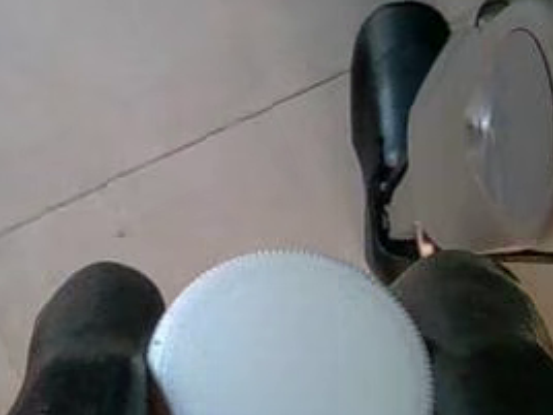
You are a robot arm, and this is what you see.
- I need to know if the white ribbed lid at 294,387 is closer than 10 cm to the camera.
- Yes.
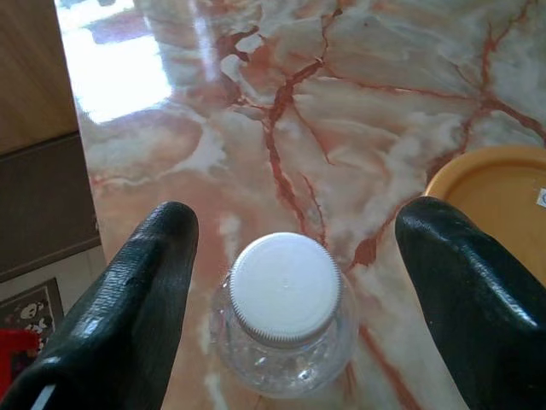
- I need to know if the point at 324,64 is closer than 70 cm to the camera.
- Yes.
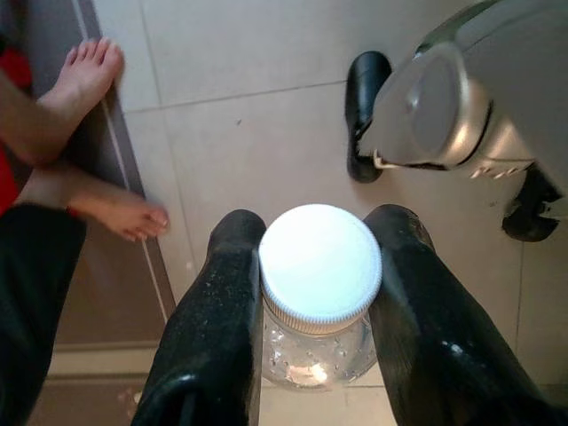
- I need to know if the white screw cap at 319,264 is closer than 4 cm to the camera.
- No.
